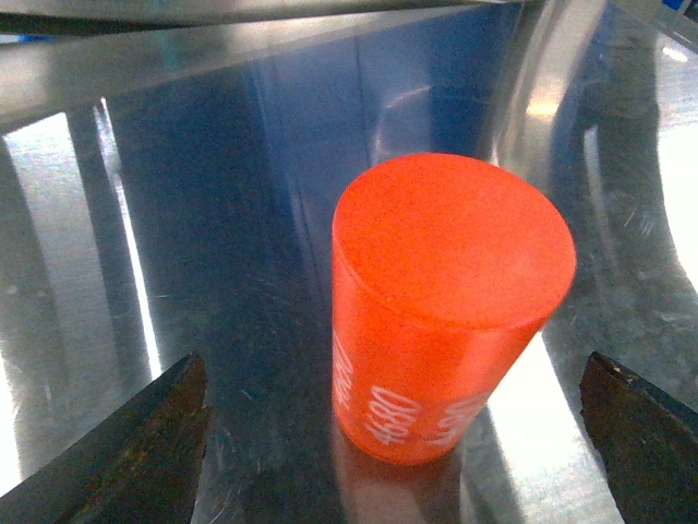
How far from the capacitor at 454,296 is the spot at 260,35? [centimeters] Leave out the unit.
33.5
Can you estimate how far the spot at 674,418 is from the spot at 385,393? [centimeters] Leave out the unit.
5.4
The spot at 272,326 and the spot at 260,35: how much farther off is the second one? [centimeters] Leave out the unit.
16.6
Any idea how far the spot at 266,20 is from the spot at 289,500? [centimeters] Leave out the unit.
35.1
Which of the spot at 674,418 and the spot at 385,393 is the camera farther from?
spot at 385,393
